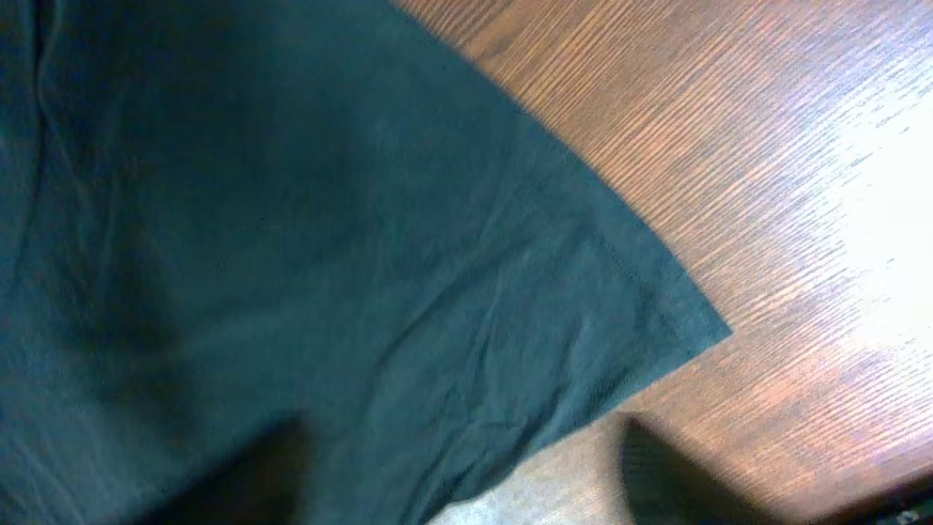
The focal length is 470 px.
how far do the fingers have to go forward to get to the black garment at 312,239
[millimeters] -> 213 mm.
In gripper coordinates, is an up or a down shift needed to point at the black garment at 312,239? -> Down.
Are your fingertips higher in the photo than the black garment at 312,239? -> No.
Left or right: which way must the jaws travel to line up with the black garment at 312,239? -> Left.
